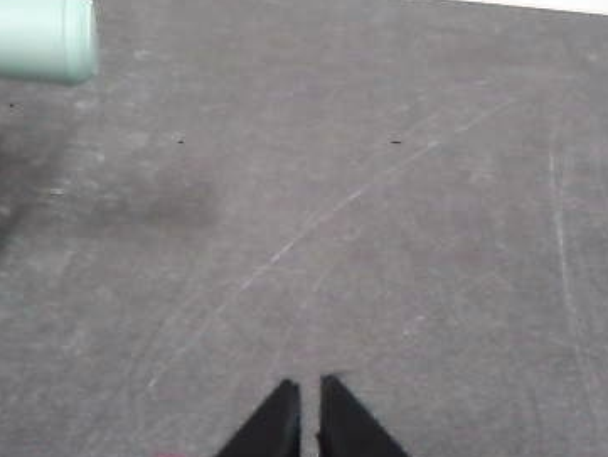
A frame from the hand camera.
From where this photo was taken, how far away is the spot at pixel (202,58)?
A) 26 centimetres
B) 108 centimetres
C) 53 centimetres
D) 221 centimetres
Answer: C
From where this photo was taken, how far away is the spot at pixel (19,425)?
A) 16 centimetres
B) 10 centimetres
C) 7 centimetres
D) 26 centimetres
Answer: D
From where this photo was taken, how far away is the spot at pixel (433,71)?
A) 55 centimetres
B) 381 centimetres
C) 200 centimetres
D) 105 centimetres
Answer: A
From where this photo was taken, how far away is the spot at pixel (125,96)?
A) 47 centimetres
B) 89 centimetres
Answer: A
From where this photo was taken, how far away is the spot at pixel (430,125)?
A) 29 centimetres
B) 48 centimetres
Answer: B
